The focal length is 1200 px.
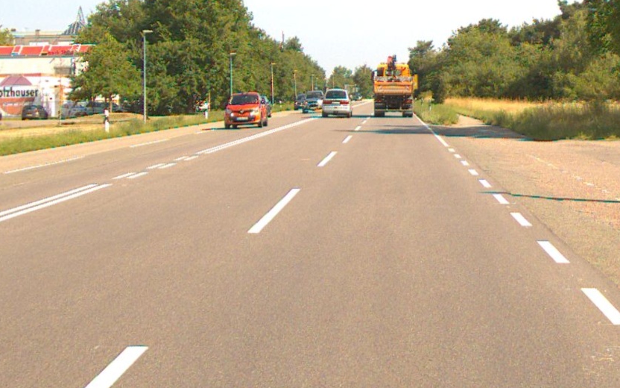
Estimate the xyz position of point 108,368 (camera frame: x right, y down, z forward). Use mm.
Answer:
(-1107, 913, 6907)

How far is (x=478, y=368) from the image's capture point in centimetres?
669

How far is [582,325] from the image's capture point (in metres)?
7.91

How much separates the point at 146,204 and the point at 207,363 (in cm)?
989

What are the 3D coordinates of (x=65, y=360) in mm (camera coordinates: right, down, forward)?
(-1385, 896, 7137)

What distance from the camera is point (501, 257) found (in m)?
11.1

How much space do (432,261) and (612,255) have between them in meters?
1.92

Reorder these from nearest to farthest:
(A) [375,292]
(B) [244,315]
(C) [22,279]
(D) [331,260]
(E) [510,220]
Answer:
(B) [244,315], (A) [375,292], (C) [22,279], (D) [331,260], (E) [510,220]

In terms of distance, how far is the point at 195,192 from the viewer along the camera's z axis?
1849 centimetres

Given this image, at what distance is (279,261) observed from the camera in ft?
36.5

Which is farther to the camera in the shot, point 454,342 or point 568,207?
point 568,207

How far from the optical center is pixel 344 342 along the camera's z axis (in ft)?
24.9

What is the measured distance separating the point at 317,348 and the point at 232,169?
55.7 feet

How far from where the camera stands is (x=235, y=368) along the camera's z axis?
6903 millimetres

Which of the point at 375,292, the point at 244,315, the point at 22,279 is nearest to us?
the point at 244,315

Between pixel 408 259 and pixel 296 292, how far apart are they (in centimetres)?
221

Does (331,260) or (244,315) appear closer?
(244,315)

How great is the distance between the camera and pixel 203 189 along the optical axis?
1917 cm

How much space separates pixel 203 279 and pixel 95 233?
3.39 meters

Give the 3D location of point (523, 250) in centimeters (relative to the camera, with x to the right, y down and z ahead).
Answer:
(209, 53, 1176)

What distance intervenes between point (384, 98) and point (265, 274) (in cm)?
6607

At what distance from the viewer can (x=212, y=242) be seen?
1244 cm

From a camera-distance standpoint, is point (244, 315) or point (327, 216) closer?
point (244, 315)
